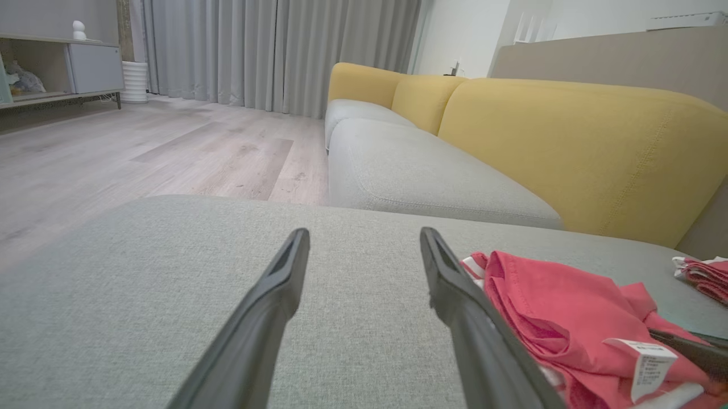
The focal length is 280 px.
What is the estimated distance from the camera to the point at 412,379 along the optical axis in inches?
7.18

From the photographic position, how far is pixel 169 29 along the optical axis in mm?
2862

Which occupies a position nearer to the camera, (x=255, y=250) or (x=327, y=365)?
(x=327, y=365)

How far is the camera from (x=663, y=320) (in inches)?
10.00

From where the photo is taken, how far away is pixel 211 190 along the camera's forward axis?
1.210 metres

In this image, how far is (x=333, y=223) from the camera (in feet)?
1.202

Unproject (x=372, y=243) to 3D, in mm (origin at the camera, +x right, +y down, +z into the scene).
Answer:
(11, 32, 327)

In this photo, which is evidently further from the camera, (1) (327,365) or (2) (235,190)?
(2) (235,190)

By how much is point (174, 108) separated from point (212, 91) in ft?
2.475

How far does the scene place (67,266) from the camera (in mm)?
230

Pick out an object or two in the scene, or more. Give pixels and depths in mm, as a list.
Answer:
- pale wood floor (141, 147): 1518 mm
- grey sofa seat (409, 176): 669 mm
- yellow backrest (569, 147): 755 mm
- low cabinet (85, 68): 1787 mm

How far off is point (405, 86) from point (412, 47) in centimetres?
137.1

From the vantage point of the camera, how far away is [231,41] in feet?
9.843

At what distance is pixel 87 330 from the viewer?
0.582 ft

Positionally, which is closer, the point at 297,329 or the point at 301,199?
the point at 297,329

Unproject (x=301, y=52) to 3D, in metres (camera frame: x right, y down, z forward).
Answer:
(-0.712, -1.893, 3.161)

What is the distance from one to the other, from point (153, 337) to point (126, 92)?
317.9cm

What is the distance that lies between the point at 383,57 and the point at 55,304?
3730 millimetres
